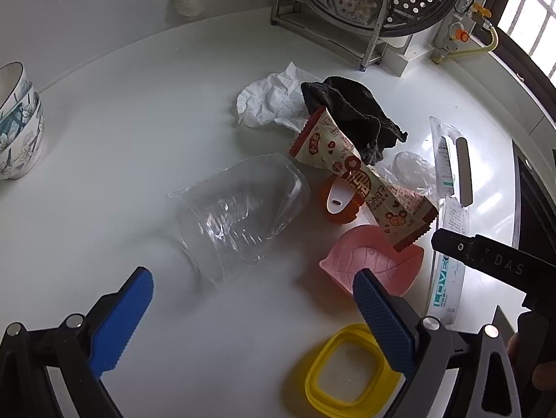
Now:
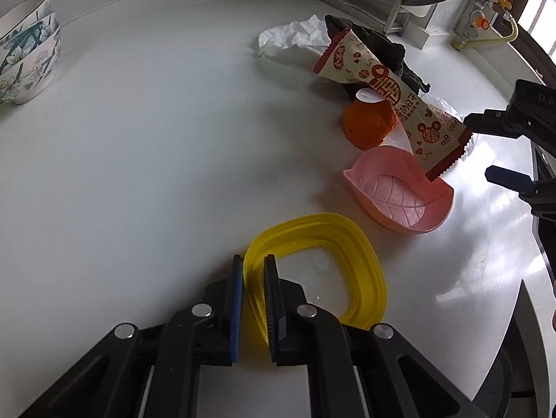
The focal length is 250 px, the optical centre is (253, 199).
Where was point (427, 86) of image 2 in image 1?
[404, 135]
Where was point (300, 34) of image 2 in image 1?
[277, 88]
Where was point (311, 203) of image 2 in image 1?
[295, 287]
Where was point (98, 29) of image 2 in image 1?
[79, 91]
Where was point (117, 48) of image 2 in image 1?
[99, 117]
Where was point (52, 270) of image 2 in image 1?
hidden
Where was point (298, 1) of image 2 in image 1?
[275, 37]
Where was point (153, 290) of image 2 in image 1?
[173, 365]
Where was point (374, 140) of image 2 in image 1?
[348, 218]
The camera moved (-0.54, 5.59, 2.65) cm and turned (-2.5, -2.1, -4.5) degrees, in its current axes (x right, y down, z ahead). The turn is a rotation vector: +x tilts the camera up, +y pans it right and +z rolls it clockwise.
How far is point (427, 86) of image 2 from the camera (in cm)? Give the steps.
In image 1: (404, 135)
Lens distortion: too large to triangulate
Estimated depth: about 20.7 cm
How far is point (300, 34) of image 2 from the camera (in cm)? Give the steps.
In image 1: (277, 88)
Lens distortion: too large to triangulate
Estimated depth: about 25.0 cm
